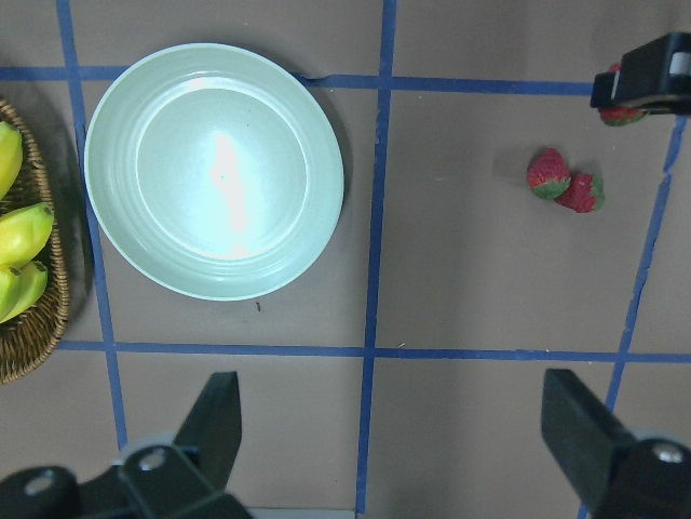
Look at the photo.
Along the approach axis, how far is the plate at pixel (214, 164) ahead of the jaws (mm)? 256 millimeters ahead.
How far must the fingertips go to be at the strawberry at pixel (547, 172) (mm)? The strawberry at pixel (547, 172) is 287 millimeters away.
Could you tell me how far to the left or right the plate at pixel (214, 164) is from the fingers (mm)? 128 millimeters to the left to line up with the plate at pixel (214, 164).
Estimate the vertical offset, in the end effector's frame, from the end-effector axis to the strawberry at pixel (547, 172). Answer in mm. In the gripper frame, the vertical correction needed to align with the strawberry at pixel (547, 172) is 55 millimeters up.
